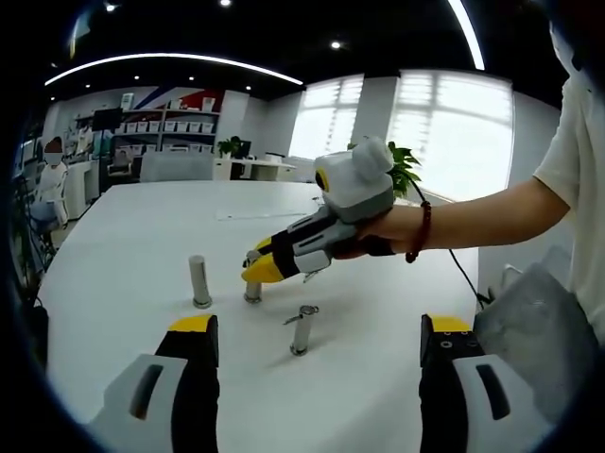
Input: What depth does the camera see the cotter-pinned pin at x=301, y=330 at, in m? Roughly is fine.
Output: 0.17
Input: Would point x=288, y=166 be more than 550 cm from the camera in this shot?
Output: No
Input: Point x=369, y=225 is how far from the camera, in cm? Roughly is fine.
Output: 20
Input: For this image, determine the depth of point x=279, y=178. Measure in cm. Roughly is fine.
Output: 329
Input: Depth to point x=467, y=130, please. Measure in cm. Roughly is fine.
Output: 167
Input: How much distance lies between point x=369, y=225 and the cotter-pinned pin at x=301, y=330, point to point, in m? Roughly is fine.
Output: 0.12
